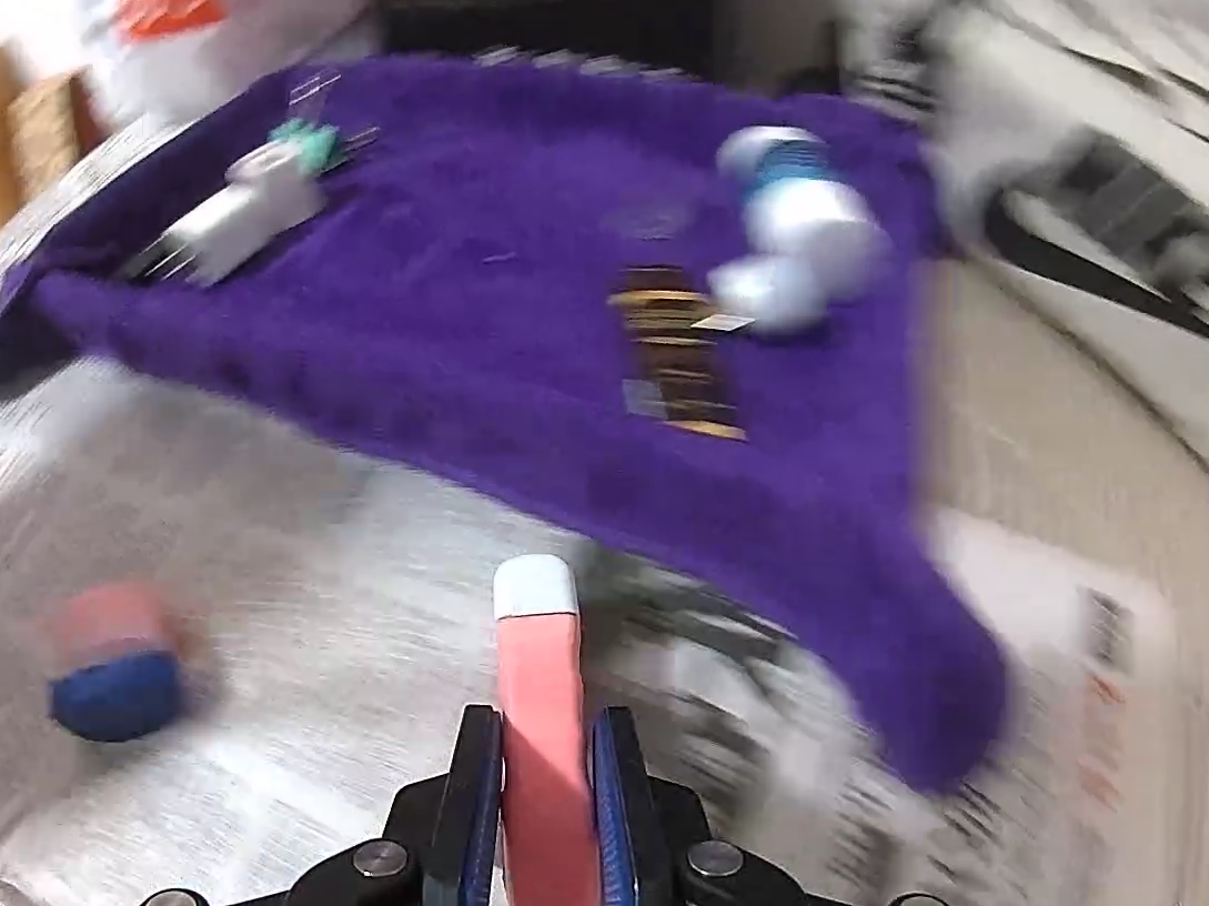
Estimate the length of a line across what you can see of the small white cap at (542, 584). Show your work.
Actual size: about 1.5 cm
Edge pixels: (494, 588), (573, 582)
Size in the image = sqrt((573 - 494)^2 + (588 - 582)^2) = 79 px
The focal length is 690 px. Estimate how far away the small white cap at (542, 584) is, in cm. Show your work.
Depth = focal length * actual size / size in the image = 690 * 1.5 / 79 = 13.1 cm
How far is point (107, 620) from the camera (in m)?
0.142
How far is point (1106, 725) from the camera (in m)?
0.127
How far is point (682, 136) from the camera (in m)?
0.253
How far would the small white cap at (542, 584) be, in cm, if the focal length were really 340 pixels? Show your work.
Depth = focal length * actual size / size in the image = 340 * 1.5 / 79 = 6.5 cm
